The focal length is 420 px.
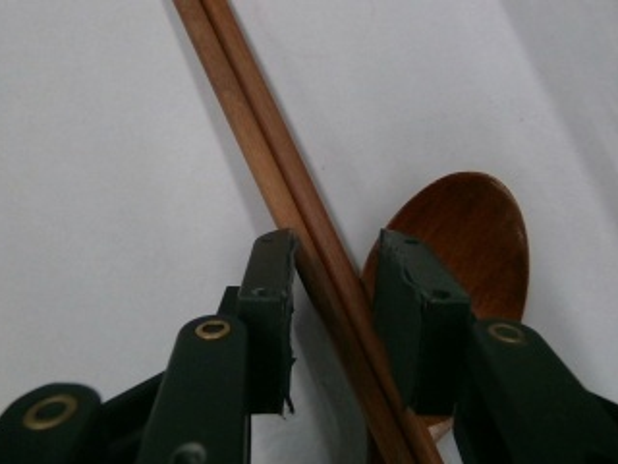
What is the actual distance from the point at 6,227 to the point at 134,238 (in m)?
0.035

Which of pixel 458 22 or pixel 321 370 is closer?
pixel 321 370

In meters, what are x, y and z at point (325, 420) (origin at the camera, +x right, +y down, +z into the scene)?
(0.004, 0.047, 0.106)

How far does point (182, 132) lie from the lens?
12.1 cm

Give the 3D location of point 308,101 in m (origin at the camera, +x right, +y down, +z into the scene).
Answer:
(0.000, -0.039, 0.127)

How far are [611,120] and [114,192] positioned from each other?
0.494ft

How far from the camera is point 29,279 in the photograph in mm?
108

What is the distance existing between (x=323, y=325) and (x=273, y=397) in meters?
0.029

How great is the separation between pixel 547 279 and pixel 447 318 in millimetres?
68

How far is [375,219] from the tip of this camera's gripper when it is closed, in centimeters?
1.9

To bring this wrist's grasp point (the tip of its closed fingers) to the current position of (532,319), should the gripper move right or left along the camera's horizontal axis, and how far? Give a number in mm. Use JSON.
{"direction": "right", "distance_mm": 56}

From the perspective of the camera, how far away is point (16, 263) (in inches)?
4.30

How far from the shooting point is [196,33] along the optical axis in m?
0.126

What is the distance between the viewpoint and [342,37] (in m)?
0.133

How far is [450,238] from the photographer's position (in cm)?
9.2

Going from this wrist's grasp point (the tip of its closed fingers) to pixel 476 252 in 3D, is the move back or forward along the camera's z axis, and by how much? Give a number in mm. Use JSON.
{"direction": "back", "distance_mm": 22}

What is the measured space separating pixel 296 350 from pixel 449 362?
0.149 feet

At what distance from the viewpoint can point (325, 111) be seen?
12.6cm

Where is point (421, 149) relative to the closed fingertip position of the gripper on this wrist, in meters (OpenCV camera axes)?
(0.029, -0.031, 0.013)

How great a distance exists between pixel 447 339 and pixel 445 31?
108mm

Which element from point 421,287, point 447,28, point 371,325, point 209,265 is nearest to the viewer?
point 421,287

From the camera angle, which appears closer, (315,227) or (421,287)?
(421,287)

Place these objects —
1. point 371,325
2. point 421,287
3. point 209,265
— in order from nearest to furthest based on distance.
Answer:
point 421,287 → point 371,325 → point 209,265

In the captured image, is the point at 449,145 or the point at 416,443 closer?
the point at 416,443

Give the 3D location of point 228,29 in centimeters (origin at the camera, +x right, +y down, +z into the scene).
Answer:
(-2.4, -6.1, 12.6)

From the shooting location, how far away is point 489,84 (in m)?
0.133

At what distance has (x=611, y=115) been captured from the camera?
0.133m
